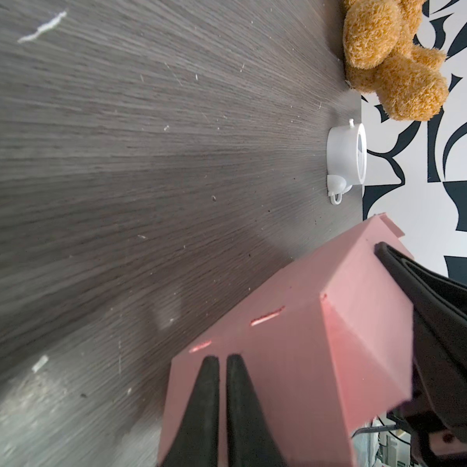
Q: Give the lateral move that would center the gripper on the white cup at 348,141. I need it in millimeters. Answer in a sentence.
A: For the fingers to line up with the white cup at 348,141, the hand should shift 186mm right.
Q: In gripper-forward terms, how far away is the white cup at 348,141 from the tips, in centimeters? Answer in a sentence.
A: The white cup at 348,141 lies ahead of the gripper tips, along the gripper axis, by 31.9cm.
